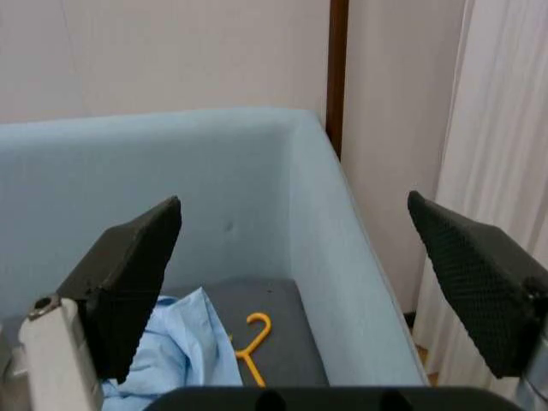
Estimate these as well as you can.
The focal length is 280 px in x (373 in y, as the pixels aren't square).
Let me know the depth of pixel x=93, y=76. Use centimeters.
78

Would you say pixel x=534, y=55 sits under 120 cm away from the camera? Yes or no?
Yes

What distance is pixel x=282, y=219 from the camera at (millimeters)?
832

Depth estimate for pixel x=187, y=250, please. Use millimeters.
803

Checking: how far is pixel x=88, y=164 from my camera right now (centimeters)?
72

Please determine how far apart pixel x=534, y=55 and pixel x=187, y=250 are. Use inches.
37

